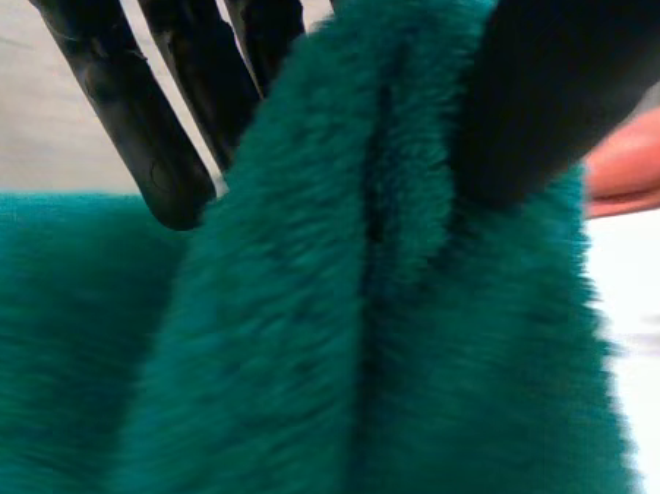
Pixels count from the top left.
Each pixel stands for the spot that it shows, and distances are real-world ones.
Prompt: Measure pixel 81,181 to pixel 50,103, straight line.
Response: Approx. 90 mm

Prompt: Can you tell if pixel 621,218 is more than 1300 mm away from the camera? Return a boolean.
Response: False

Prompt: what is distance of pixel 2,136 to the camera
Response: Approx. 584 mm

Prompt: Pixel 2,136 from pixel 76,173, distance?
Response: Approx. 79 mm

Prompt: Tell me the distance from the viewpoint to pixel 76,173.
Response: Approx. 623 mm

Prompt: What's the straight distance from pixel 116,180 over to pixel 9,173?
Response: Approx. 107 mm

